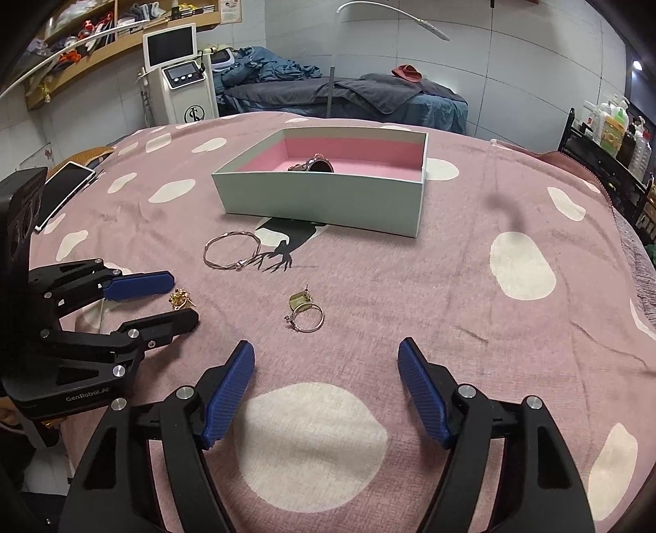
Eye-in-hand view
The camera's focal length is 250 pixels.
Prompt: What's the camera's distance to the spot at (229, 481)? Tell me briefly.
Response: 7.8 centimetres or so.

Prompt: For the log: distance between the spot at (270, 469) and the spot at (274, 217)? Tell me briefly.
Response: Estimated: 20.7 centimetres.

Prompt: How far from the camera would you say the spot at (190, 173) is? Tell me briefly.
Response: Its depth is about 31.9 centimetres.

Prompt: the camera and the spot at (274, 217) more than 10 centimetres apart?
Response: yep

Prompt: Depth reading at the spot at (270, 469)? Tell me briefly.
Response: Maybe 8.4 centimetres.

